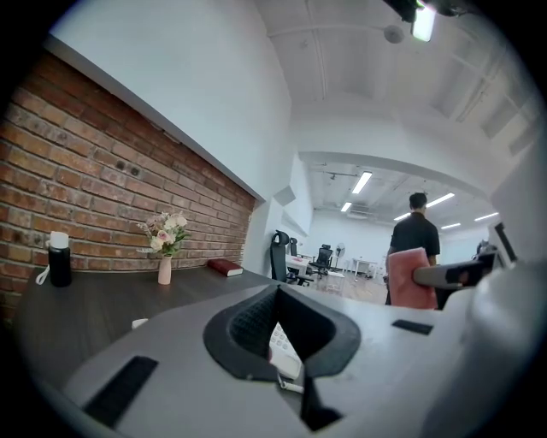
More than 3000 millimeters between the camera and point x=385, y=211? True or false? true
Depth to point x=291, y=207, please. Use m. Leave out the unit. 2.263
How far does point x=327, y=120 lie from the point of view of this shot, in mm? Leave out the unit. 1400
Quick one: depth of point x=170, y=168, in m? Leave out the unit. 0.528
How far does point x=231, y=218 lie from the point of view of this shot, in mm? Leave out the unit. 1068
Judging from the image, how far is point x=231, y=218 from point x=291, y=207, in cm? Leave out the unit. 137.9
